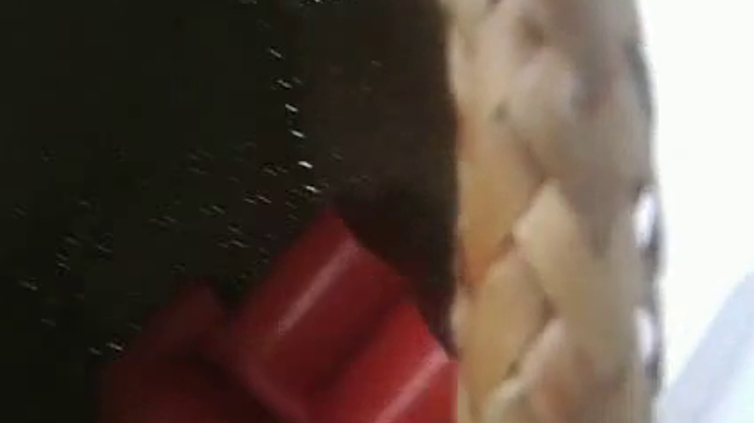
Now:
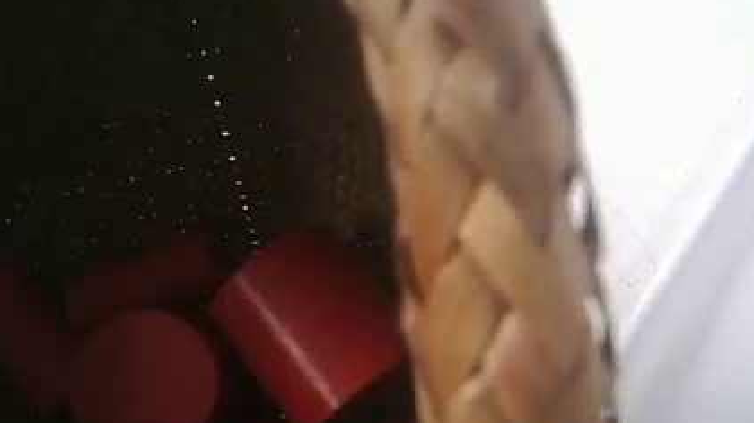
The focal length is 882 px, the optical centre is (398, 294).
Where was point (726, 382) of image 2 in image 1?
out of view
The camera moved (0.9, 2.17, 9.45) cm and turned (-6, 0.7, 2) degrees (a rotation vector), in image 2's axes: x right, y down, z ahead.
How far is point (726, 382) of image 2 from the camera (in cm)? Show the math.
Match in image 1: out of view, so can't triangulate
Depth ≈ 33.9 cm
